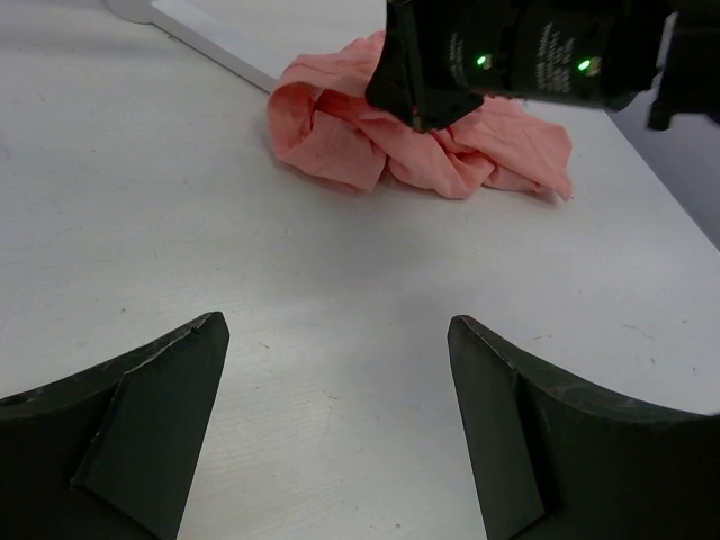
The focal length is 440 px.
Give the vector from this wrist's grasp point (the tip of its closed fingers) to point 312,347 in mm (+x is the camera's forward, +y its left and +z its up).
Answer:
(162, 22, -34)

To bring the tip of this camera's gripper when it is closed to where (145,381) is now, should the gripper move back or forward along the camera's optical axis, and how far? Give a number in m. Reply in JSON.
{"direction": "back", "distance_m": 0.054}

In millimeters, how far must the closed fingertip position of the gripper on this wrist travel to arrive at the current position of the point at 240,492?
159

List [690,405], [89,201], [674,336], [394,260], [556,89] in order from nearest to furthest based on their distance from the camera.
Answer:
[556,89]
[89,201]
[394,260]
[690,405]
[674,336]

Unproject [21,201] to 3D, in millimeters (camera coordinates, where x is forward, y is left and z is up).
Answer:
(296, 224, 49)

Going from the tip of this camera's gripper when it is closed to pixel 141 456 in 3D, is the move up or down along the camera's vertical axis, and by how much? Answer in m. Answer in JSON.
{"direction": "down", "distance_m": 0.022}

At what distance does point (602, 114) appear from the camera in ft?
2.11

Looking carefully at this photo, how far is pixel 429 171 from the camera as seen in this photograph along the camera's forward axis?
41.2 cm

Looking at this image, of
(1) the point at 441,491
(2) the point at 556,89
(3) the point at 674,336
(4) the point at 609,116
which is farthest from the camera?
(4) the point at 609,116

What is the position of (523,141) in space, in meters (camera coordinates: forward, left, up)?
(0.455, -0.178, 0.138)

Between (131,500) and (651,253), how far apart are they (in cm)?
57.3

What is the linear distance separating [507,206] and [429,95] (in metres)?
0.21

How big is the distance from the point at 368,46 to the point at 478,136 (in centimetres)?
13.6

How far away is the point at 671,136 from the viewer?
637 millimetres

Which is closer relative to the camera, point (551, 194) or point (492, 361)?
point (492, 361)

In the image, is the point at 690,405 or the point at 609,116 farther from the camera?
the point at 609,116

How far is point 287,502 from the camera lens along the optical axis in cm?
25.6

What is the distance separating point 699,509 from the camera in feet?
0.15

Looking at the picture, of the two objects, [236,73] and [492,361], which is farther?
[236,73]

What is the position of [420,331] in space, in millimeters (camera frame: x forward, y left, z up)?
(347, -54, -45)

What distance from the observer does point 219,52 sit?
416 mm

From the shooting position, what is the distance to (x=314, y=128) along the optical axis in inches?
14.91

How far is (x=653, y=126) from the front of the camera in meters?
0.19

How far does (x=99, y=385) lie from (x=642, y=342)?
1.557ft

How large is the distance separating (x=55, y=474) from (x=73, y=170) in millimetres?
318

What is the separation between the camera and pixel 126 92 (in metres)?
0.37

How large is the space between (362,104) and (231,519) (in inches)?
12.73
